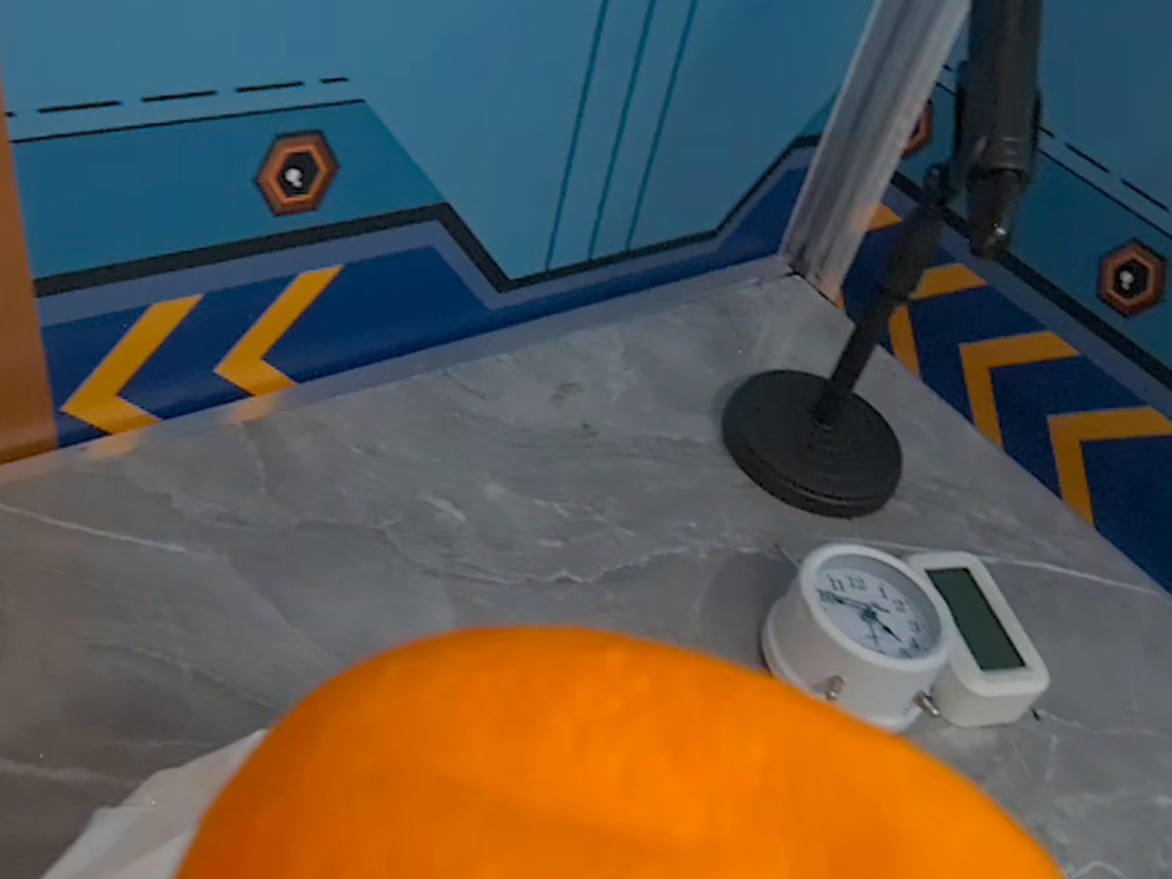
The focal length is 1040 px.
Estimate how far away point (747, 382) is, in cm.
69.2
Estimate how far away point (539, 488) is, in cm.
58.1
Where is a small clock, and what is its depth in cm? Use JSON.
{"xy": [853, 638], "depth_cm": 48.9}
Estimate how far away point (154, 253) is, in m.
0.52
